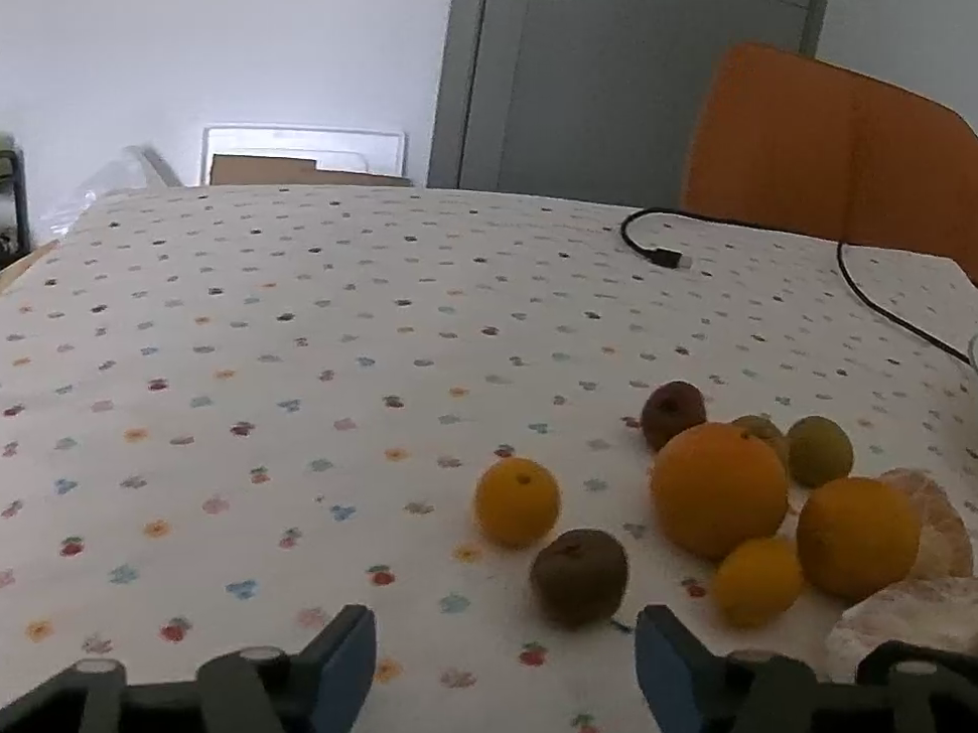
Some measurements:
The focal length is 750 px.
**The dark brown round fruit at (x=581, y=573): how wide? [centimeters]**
Close to 2.5 cm.

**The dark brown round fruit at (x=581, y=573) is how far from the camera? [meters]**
Estimated at 0.187 m.

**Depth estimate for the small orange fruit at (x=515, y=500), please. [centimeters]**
Maybe 20.7 cm.

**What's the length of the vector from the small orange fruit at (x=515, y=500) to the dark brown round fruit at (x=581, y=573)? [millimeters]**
About 31 mm, straight-line.

